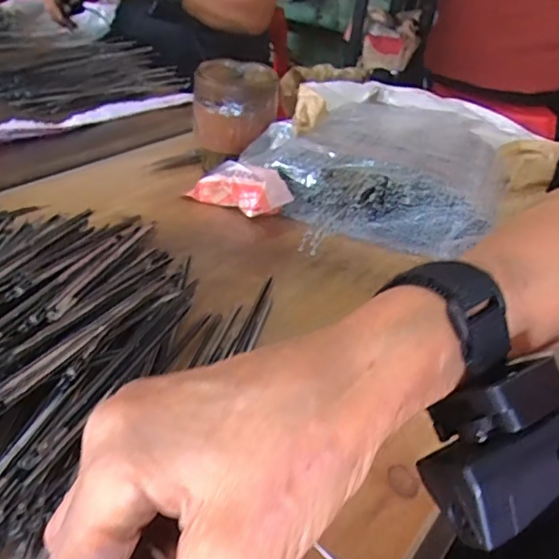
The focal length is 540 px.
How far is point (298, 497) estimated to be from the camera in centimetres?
14.3

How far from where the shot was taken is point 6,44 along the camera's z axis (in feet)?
3.058

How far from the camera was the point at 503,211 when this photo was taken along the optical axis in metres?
0.603

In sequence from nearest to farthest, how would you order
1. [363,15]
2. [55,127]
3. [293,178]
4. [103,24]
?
[293,178] → [55,127] → [103,24] → [363,15]

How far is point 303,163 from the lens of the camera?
0.498m

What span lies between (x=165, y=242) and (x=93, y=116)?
0.276 metres

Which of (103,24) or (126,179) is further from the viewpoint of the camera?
(103,24)

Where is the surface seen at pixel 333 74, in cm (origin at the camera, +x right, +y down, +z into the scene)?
(21.6, -81.6, 215.9)

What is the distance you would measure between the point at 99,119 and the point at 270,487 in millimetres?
623

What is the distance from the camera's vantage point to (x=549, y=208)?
0.744 ft

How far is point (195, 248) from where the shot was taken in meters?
0.484

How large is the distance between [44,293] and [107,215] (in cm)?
19.7

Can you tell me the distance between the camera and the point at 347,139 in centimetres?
55.1

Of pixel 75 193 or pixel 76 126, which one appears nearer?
pixel 75 193

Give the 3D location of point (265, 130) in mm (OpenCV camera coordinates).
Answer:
(-15, -155, 567)

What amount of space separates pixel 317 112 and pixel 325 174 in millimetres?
239

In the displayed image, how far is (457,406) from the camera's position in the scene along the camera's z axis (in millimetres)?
184

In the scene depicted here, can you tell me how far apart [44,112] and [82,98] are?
2.84 inches

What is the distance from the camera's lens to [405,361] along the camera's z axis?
0.530 ft

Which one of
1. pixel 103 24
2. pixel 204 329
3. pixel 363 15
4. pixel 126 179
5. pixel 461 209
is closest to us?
pixel 204 329

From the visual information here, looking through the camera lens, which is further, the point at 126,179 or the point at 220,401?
the point at 126,179

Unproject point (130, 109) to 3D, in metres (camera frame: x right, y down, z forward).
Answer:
(-0.189, -0.217, 0.693)

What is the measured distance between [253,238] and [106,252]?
145 millimetres
